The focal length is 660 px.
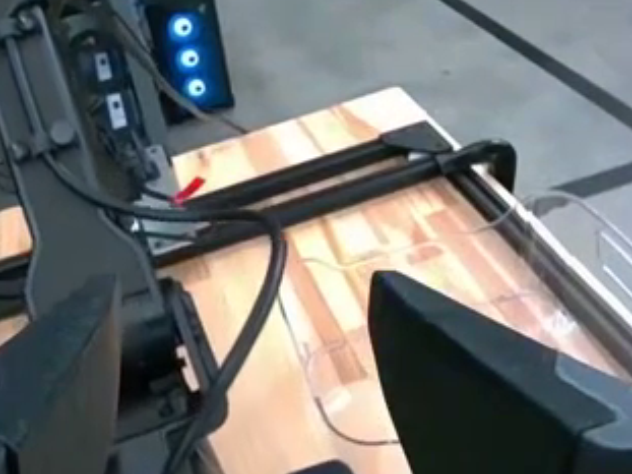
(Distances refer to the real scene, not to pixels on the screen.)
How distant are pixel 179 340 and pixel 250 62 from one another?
255.4cm

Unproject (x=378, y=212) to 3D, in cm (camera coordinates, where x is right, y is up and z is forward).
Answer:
(6.3, 2.7, 72.9)

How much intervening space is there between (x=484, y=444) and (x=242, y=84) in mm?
2611

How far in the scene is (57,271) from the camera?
0.935 ft

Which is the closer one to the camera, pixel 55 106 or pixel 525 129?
pixel 55 106

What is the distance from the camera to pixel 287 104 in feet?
8.063

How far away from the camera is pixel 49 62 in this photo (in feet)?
0.999

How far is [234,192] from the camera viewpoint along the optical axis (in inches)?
29.21

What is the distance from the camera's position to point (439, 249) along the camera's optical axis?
683 millimetres

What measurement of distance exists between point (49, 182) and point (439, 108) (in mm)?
2169

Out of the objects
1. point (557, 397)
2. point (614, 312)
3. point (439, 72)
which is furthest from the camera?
point (439, 72)

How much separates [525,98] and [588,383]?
7.927 ft

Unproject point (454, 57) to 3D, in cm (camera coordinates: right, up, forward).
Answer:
(50.7, 67.8, 258.4)

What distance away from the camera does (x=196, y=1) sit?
2.071 meters

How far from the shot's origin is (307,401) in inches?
22.36

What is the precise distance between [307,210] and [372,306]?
615 millimetres

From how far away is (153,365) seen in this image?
28.9 centimetres

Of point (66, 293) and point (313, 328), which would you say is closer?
point (66, 293)

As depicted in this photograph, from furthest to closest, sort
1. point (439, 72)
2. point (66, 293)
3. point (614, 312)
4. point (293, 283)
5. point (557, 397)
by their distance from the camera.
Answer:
point (439, 72) > point (293, 283) > point (614, 312) > point (66, 293) > point (557, 397)

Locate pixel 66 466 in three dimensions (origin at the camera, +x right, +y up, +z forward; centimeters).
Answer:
(-2.8, -2.6, 7.2)

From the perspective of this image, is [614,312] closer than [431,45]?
Yes

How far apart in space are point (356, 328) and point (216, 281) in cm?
15.1

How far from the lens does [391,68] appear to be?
257.0cm
